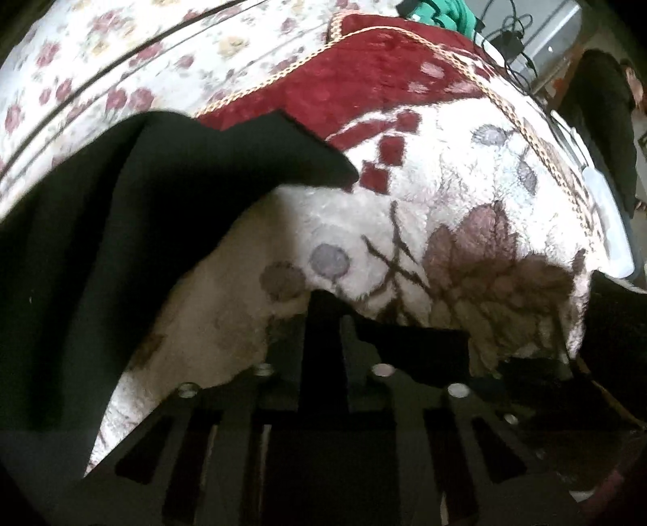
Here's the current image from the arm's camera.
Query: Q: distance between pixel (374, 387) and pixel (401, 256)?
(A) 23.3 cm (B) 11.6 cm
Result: B
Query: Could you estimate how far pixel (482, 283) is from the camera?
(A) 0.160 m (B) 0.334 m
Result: A
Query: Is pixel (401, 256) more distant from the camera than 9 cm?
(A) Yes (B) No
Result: A
